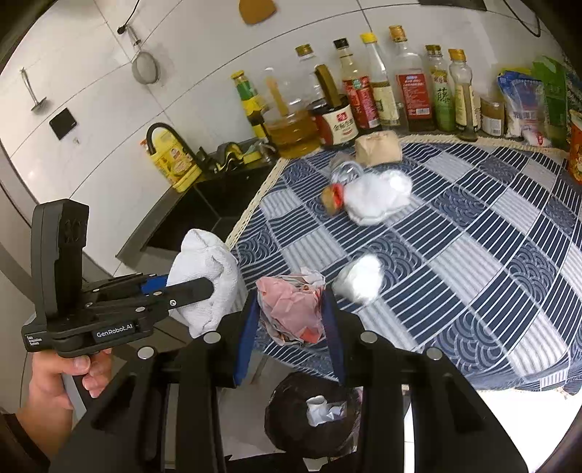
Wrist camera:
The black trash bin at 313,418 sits 472 millimeters from the camera.
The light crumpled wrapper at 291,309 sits 122 millimeters from the camera.
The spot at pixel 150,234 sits 662 millimeters from the camera.
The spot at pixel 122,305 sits 117 millimeters from the camera.
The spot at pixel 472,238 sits 215 millimeters from the camera.
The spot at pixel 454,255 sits 216 millimeters from the camera.
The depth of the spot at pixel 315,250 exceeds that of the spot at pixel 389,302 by 96 millimeters.
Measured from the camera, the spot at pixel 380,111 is 397 millimeters away.
